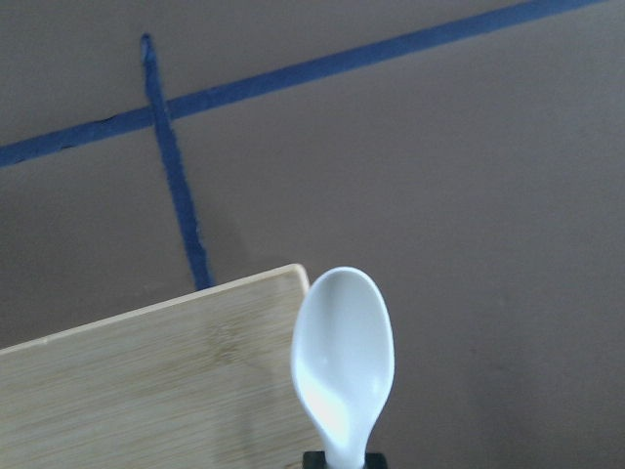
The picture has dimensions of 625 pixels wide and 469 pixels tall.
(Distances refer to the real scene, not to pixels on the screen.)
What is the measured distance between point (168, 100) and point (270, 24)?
63 millimetres

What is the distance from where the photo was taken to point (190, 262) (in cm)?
22.3

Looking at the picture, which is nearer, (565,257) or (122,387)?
(122,387)

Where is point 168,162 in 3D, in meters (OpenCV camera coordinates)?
(-0.071, -0.037, 0.224)

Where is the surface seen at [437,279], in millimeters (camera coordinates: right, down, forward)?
(62, 21, 227)

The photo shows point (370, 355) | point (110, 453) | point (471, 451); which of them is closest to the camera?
point (370, 355)

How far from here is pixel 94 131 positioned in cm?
22.3

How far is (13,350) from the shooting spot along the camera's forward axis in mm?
205

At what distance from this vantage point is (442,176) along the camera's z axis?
22.8 cm

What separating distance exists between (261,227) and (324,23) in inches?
4.20

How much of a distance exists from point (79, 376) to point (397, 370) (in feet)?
0.49

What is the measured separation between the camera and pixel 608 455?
229 millimetres

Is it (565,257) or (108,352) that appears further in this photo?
(565,257)

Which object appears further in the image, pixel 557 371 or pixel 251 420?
pixel 557 371

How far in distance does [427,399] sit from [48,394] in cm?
17.8

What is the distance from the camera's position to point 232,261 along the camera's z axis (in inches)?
8.79

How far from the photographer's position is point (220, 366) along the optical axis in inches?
8.14

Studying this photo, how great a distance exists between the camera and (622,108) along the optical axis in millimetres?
232

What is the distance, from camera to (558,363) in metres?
0.23

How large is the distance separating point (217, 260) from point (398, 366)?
10.4cm

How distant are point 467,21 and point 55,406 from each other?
271mm

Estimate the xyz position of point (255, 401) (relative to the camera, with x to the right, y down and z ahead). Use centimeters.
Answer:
(-2.6, 7.5, 20.7)

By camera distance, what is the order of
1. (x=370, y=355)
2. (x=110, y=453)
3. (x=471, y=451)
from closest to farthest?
(x=370, y=355) → (x=110, y=453) → (x=471, y=451)
